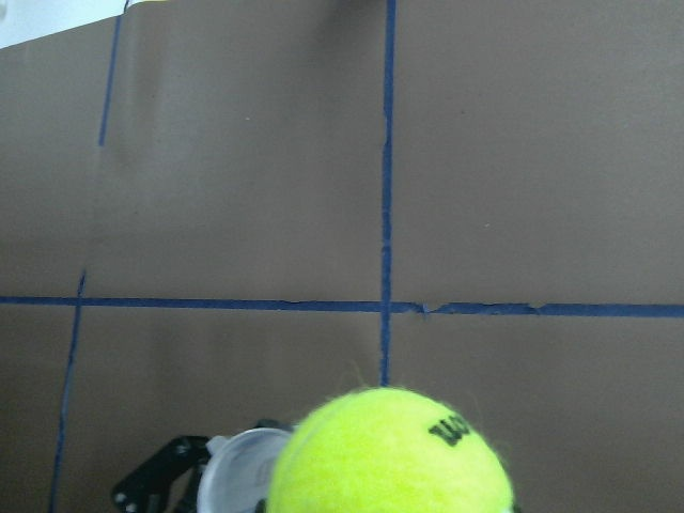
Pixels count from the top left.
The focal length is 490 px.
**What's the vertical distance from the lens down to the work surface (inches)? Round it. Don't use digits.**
seventeen inches

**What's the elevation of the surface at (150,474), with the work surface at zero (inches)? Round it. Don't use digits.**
seven inches

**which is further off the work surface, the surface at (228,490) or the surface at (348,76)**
the surface at (228,490)

